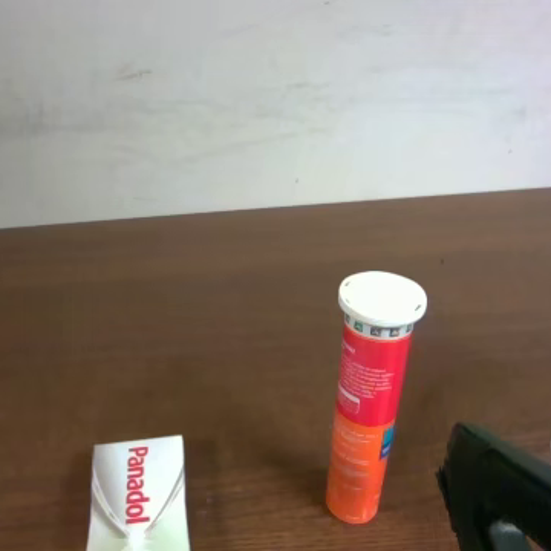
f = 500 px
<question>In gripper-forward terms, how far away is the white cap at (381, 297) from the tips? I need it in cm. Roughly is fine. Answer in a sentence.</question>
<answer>Moving straight along its axis, the tool tip reaches the level of the white cap at (381, 297) after 11 centimeters.</answer>
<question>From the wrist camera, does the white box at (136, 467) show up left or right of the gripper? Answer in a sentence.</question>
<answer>Compared with the jaws, the white box at (136, 467) is off to the left.</answer>
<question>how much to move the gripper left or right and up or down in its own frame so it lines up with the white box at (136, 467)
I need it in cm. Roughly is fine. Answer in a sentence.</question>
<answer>The alignment correction needed for the white box at (136, 467) in the gripper's own frame is 4 centimeters to the left and 13 centimeters down.</answer>
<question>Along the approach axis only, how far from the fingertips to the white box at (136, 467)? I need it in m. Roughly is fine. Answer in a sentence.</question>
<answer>The approach-axis offset between the TCP and the white box at (136, 467) is 0.12 meters.</answer>
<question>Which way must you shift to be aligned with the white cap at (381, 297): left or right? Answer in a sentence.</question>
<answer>Relative to the end effector, the white cap at (381, 297) falls on the right.</answer>
